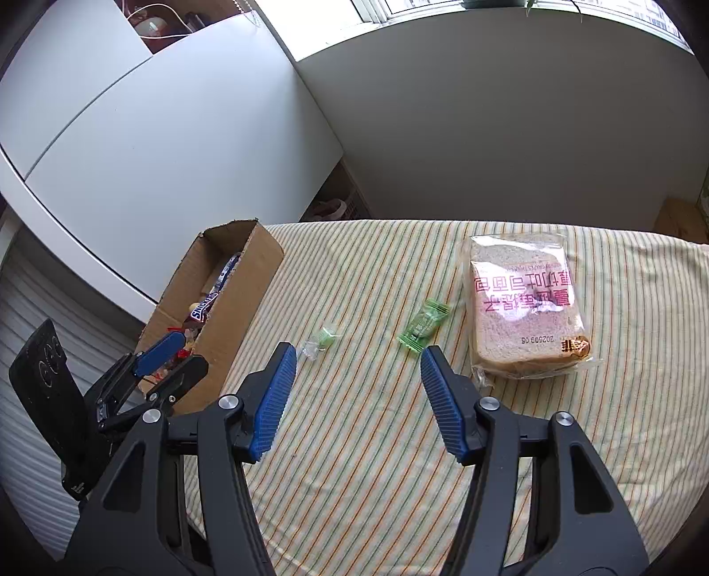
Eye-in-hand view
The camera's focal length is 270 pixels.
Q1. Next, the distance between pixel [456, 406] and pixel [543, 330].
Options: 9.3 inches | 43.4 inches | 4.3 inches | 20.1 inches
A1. 4.3 inches

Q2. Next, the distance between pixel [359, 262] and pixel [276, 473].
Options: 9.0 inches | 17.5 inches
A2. 9.0 inches

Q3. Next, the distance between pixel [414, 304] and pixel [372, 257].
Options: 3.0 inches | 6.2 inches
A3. 3.0 inches

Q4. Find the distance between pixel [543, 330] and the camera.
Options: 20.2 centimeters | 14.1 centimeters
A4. 14.1 centimeters

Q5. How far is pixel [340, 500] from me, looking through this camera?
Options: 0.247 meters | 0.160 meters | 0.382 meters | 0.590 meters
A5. 0.160 meters

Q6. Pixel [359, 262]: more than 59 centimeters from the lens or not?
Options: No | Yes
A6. No

